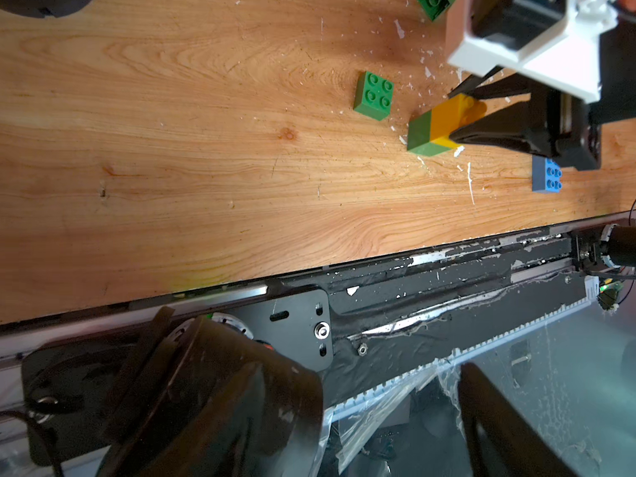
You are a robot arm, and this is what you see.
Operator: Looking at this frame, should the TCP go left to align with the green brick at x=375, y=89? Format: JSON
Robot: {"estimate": false}
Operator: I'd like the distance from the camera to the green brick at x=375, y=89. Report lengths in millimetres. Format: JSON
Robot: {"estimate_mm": 270}
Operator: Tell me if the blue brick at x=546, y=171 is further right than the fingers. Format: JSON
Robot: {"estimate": true}
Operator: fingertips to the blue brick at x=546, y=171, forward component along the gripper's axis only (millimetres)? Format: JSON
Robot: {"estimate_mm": 305}
